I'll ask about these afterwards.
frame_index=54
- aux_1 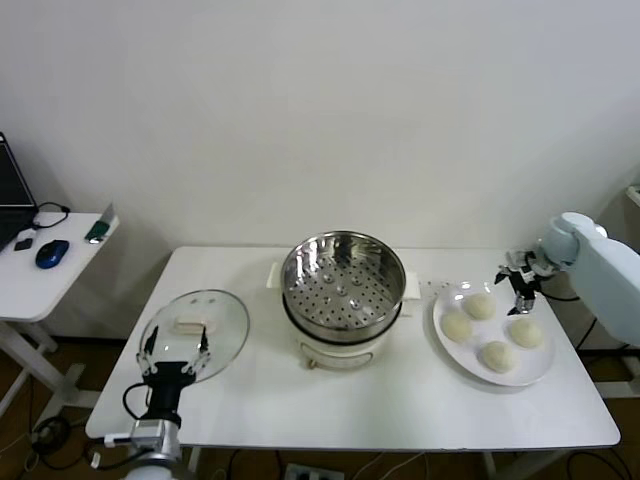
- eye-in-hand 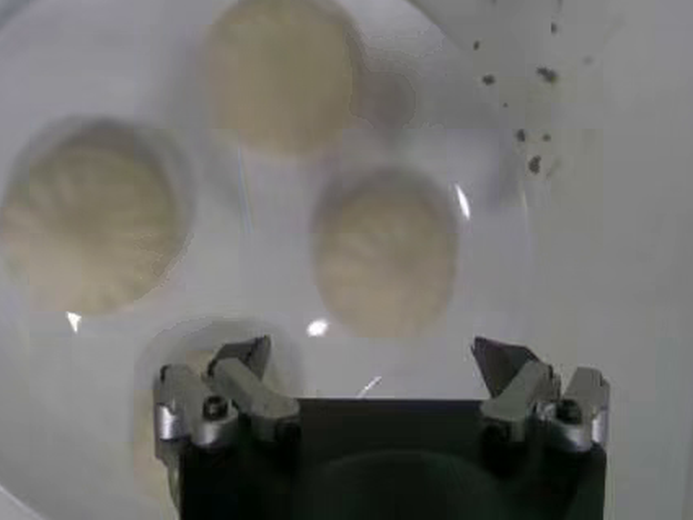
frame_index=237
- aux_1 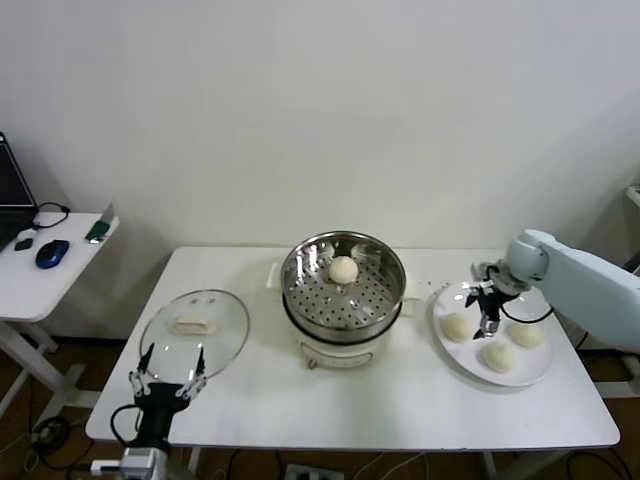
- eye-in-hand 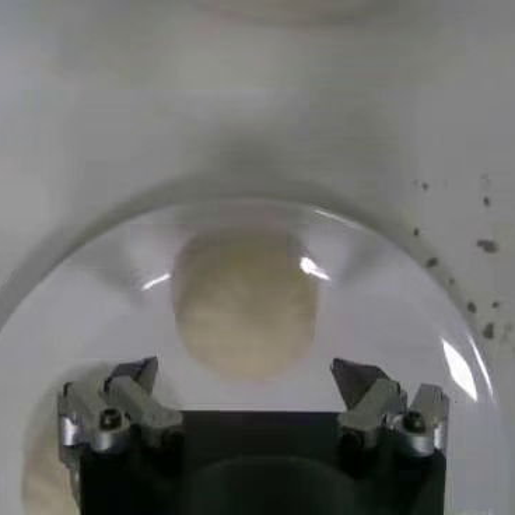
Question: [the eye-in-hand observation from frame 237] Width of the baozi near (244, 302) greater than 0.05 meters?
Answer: Yes.

